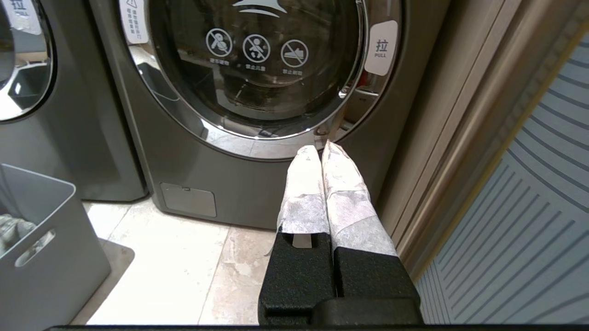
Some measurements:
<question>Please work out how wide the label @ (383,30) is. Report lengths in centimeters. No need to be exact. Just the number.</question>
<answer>5</answer>
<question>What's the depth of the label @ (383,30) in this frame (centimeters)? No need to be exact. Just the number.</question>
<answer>55</answer>
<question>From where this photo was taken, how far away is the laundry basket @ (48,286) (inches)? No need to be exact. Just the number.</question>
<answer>23</answer>
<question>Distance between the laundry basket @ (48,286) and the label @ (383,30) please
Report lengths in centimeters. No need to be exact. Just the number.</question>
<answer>82</answer>
